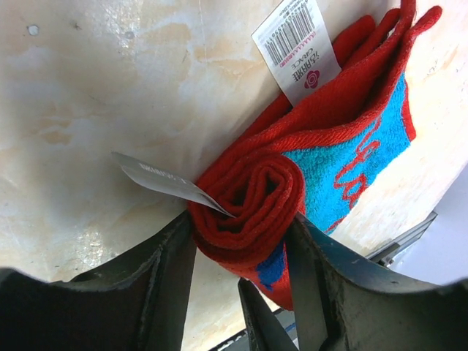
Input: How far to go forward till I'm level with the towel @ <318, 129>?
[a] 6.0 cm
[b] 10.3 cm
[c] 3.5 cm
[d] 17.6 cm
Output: c
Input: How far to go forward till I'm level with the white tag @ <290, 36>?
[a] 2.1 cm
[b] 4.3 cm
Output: b
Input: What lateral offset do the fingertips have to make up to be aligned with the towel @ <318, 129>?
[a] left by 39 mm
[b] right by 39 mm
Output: b
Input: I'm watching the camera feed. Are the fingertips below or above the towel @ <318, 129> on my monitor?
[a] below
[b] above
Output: a
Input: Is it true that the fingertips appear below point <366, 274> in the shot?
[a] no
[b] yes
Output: a
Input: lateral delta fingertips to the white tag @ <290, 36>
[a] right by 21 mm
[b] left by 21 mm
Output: a
